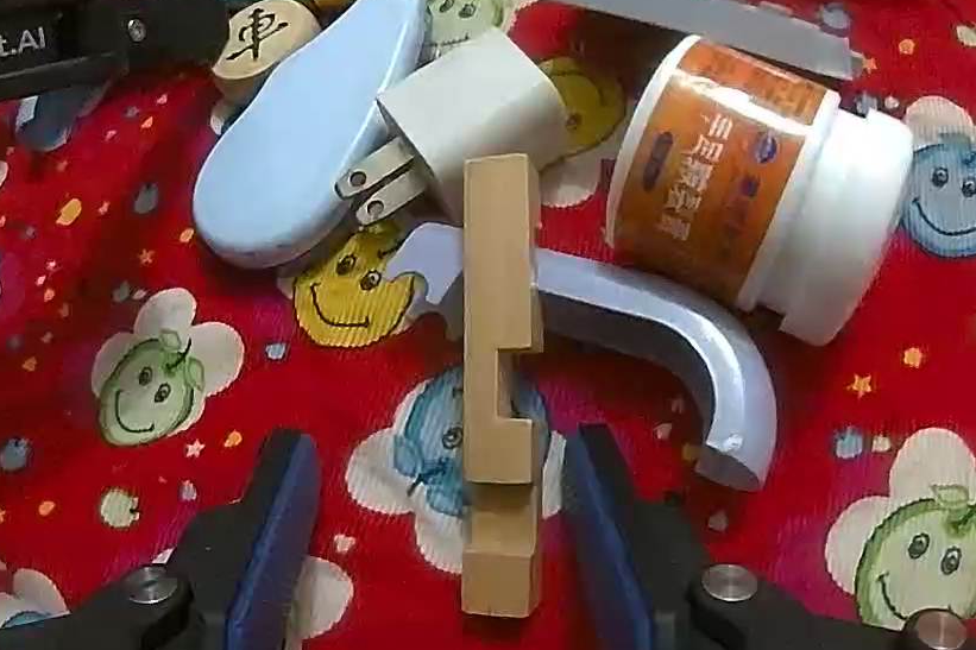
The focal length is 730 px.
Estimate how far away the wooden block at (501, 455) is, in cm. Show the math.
Actual span ~ 7.7 cm
Edges: (501, 157), (501, 618)
Span in pixels = 618 - 157 = 461 px
Depth = focal length * actual span / span in pixels = 730 * 7.7 / 461 = 12.2 cm
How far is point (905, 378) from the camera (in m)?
0.11
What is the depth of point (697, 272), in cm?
11.3
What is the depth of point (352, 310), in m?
0.15
